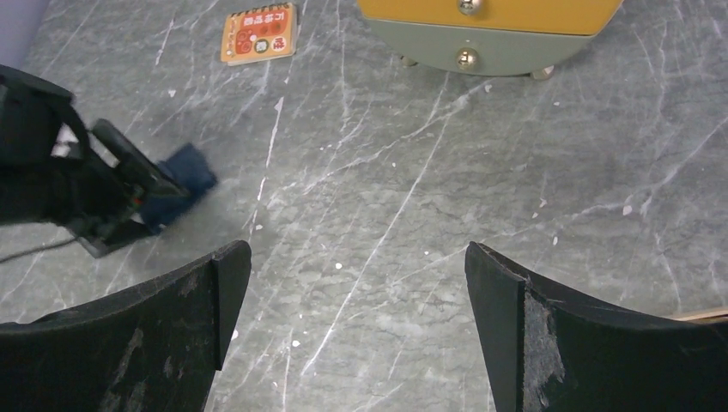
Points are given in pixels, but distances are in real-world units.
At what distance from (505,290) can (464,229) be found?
0.981 ft

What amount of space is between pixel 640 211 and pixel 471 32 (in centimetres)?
24.1

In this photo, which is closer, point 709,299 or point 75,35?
point 709,299

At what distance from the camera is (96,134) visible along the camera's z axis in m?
0.39

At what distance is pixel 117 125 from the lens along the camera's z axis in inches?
21.51

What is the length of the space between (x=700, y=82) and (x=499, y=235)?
262 millimetres

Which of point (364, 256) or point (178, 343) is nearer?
point (178, 343)

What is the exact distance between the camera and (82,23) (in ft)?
2.05

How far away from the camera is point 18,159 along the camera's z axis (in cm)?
27.4

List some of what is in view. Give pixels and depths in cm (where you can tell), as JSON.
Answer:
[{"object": "small orange tag", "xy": [259, 35], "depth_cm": 51.8}, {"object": "card holder", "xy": [185, 176]}]

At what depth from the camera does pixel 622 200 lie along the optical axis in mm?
370

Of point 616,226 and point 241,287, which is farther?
point 616,226

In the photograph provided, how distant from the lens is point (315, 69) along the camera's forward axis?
19.45 inches

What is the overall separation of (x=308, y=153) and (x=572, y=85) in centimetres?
31.4

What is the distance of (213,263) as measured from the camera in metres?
0.12

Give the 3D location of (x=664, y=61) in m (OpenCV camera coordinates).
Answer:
(0.316, -0.154, 0.397)

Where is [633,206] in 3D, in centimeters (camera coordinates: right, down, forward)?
(26.1, 0.2, 36.6)

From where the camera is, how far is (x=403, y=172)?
428 millimetres
